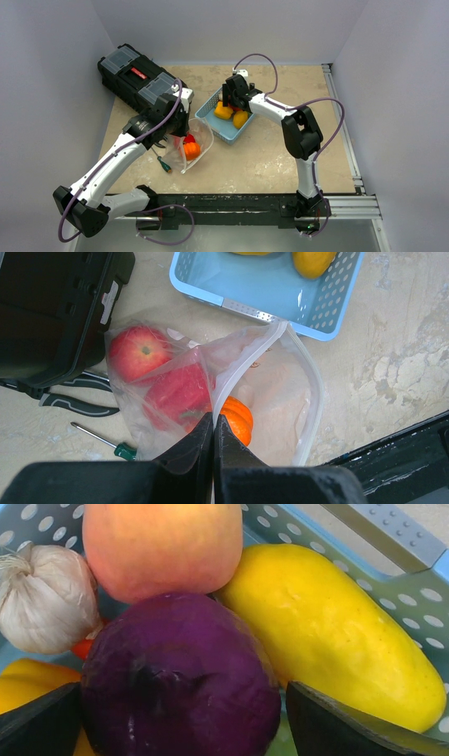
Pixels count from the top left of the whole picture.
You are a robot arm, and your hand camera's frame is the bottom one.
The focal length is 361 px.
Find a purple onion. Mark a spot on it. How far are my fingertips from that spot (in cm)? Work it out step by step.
Where the fingertips would meet: at (182, 690), depth ~ 14.6 cm
Purple onion: at (178, 680), depth ~ 10.5 cm
Forward = object depth - fingertip depth = 10.5 - 14.6 = -4.1 cm
Right of the fingertips ~ 0.0 cm
Down from the fingertips ~ -1.3 cm
Total distance = sqrt(forward**2 + right**2 + down**2) = sqrt((-4.1)**2 + 0.0**2 + (-1.3)**2) = 4.3 cm
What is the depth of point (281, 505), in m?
0.169
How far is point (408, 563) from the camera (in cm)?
13.8
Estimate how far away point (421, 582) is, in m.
0.142
